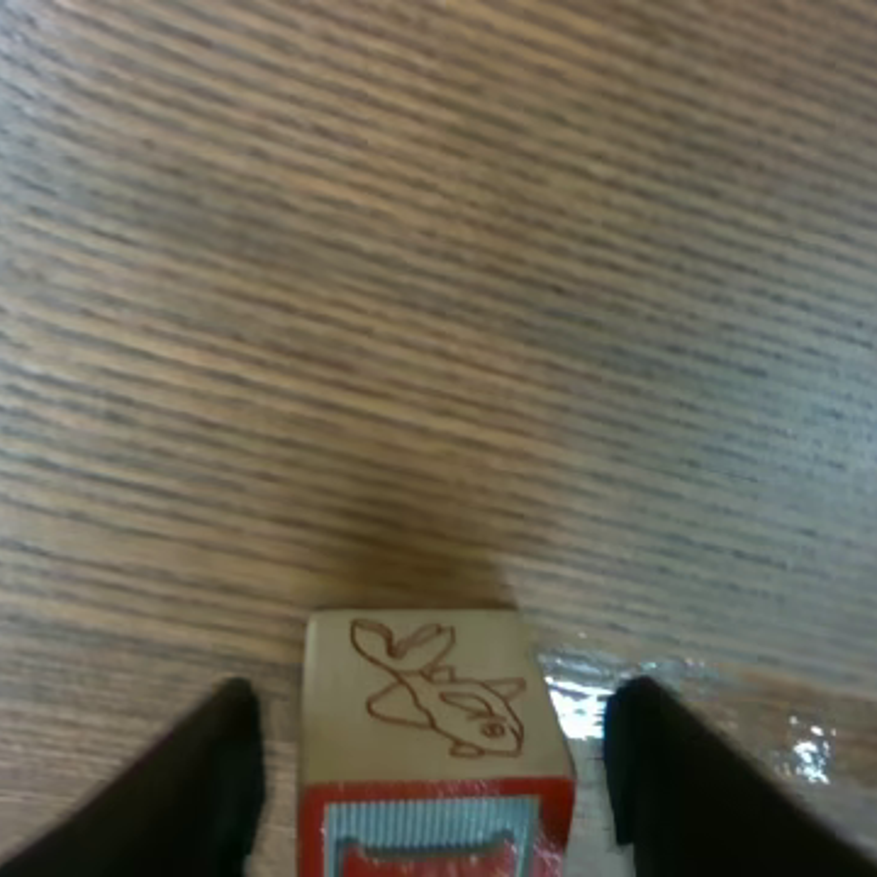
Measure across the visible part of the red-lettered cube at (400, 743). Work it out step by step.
Real size ≈ 3.0 cm
Edges: (300, 743), (566, 743)
Apparent size = 566 - 300 = 266 px
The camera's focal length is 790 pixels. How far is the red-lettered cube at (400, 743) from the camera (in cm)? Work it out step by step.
Depth = focal length · real size / apparent size = 790 · 3.0 / 266 = 8.9 cm
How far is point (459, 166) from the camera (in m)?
0.089
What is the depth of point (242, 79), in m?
0.083
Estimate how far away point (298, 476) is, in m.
0.100
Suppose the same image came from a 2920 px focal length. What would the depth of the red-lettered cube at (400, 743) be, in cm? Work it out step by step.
Depth = focal length · real size / apparent size = 2920 · 3.0 / 266 = 32.9 cm
